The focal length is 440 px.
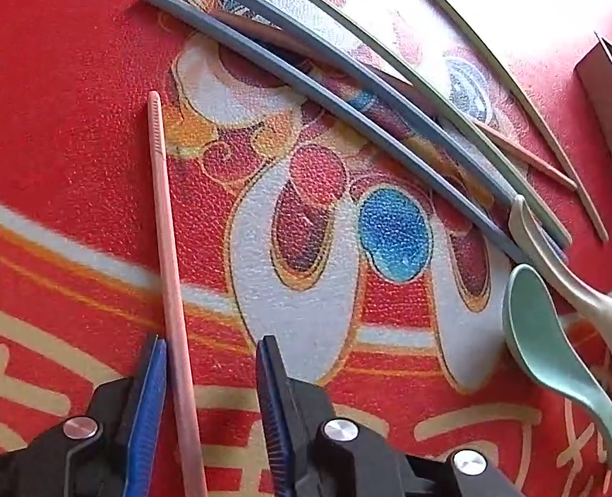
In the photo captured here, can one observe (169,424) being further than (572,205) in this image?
No

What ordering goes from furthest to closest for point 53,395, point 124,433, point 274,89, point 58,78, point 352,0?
point 352,0 → point 274,89 → point 58,78 → point 53,395 → point 124,433

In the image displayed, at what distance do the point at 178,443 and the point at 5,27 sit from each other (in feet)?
0.609

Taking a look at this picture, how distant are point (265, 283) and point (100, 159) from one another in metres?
0.072

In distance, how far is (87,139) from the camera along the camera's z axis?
13.8 cm

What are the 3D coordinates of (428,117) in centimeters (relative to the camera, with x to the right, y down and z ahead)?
(6.1, -6.2, 20.0)

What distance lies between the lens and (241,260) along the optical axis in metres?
0.144

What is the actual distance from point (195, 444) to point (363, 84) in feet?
0.516

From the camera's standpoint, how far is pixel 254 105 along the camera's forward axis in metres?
0.167

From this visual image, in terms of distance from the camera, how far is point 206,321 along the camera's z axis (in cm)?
13.3

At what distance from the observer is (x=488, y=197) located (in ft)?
0.647

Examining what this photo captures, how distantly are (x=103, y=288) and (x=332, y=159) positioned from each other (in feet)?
0.326

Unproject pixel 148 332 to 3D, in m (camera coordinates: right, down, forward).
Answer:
(-0.047, 0.026, 0.125)

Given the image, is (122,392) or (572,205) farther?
(572,205)

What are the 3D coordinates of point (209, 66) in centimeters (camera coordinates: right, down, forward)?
(-3.8, -7.6, 16.7)

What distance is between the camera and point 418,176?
0.184 meters

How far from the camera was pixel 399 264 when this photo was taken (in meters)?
0.165

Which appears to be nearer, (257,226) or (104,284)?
(104,284)

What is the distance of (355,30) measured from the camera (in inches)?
7.41

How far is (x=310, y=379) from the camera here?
13.9cm

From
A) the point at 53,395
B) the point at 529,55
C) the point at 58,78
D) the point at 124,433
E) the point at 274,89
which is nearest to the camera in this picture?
the point at 124,433

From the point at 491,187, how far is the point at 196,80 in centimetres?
14.0

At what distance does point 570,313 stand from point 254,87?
0.624 ft
